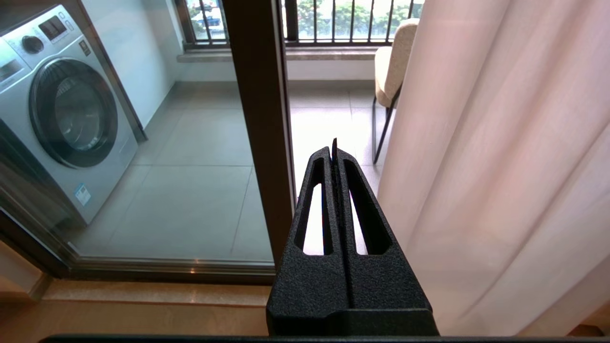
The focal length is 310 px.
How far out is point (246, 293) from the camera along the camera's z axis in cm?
122.1

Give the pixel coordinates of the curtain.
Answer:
(500,166)

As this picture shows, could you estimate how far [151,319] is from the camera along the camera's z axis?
119.1cm

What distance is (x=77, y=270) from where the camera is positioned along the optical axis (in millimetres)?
1307

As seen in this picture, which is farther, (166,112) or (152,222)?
(152,222)

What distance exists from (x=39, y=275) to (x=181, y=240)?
666 millimetres

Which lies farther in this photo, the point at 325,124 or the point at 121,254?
the point at 325,124

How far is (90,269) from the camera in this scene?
129.1cm

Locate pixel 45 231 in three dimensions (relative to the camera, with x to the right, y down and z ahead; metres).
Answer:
(-0.958, 0.199, 1.136)

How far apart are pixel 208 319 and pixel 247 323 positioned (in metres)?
0.154

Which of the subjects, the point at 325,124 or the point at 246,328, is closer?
the point at 246,328

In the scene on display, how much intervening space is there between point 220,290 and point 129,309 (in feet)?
1.212

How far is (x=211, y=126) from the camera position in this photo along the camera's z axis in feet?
2.370

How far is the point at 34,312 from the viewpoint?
1.220 metres

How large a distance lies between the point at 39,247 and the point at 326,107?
1.627m

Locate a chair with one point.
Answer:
(392, 66)

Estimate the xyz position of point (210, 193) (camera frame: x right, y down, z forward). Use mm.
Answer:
(-275, 47, 917)

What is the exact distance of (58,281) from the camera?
133.0cm

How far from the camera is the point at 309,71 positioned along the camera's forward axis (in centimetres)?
228.0
